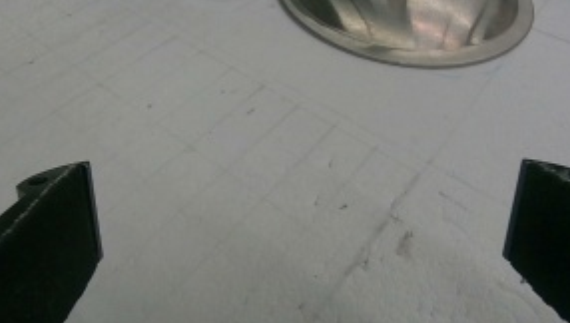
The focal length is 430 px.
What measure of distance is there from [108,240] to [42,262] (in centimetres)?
8.0

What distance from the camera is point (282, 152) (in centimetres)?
17.7

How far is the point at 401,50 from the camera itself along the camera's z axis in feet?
0.720

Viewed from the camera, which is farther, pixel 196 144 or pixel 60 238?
pixel 196 144

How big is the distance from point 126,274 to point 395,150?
0.373ft

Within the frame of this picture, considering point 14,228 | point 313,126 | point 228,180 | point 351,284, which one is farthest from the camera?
point 313,126

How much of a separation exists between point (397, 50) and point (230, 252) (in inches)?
5.30

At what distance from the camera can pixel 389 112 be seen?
0.641 feet

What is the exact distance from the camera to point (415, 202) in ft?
0.544

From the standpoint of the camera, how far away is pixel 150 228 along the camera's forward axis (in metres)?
0.150

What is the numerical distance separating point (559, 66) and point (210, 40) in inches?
6.90

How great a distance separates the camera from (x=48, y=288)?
0.233 ft

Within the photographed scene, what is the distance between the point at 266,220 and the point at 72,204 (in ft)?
0.274

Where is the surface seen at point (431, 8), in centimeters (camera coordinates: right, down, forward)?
(7.8, -8.2, 23.9)

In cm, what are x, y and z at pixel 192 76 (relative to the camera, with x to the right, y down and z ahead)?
(-4.4, -4.0, 20.2)

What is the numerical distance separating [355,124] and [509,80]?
0.276 feet

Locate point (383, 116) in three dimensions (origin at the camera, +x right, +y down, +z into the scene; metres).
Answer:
(0.043, -0.020, 0.193)

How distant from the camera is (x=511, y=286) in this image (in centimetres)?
14.7

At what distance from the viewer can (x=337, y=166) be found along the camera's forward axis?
17.4 centimetres

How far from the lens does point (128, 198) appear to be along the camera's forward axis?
157mm

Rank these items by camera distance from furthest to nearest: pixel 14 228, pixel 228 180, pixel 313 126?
1. pixel 313 126
2. pixel 228 180
3. pixel 14 228

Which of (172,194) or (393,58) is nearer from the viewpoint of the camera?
(172,194)

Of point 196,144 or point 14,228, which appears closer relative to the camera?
point 14,228
